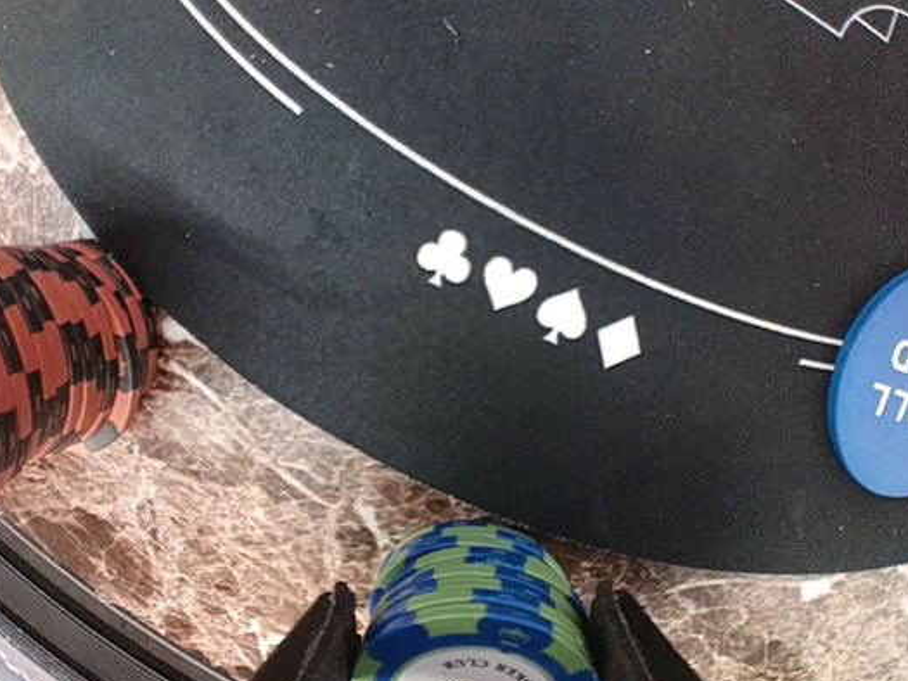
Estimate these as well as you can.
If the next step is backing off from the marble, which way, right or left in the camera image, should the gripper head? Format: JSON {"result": "right"}
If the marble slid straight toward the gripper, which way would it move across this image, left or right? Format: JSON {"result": "right"}
